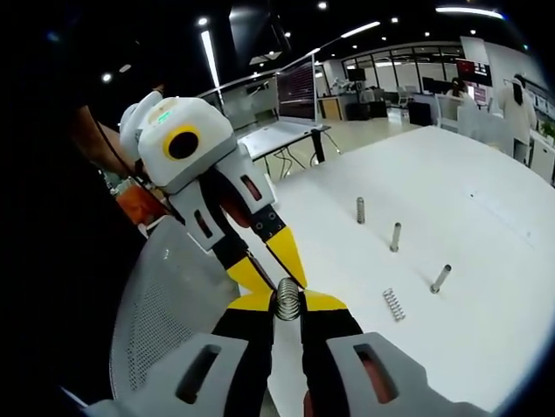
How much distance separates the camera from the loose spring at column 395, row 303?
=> 7.7 inches.
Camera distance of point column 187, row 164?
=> 4.8 inches.
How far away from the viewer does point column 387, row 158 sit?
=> 21.3 inches.
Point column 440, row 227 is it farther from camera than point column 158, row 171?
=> Yes.
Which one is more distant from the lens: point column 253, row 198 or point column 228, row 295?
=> Point column 228, row 295.
